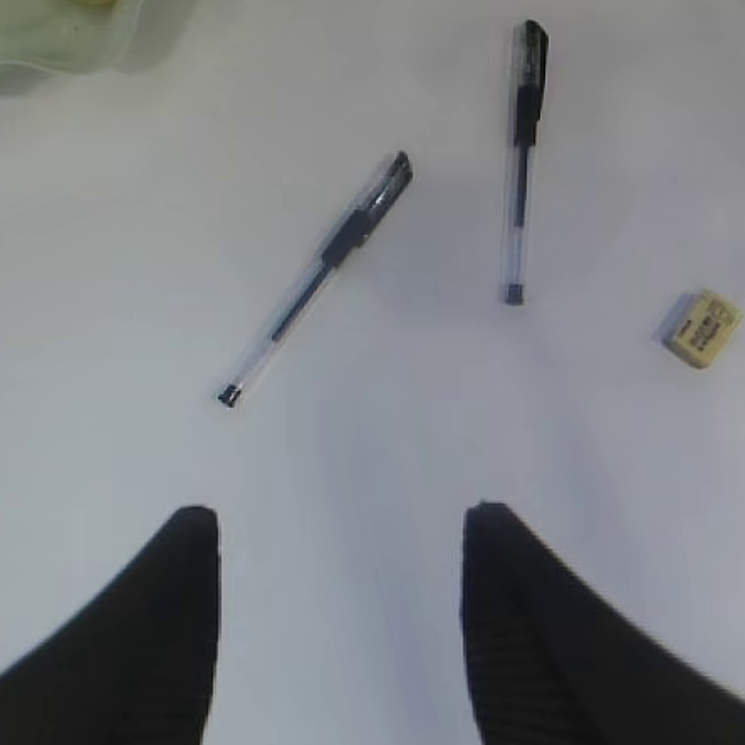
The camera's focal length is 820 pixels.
[INFO] the pen at pixel (531, 46) along-axis offset from fingertips: 0.35 metres
[INFO] left or right from the fingertips to the pen at pixel (531, 46): right
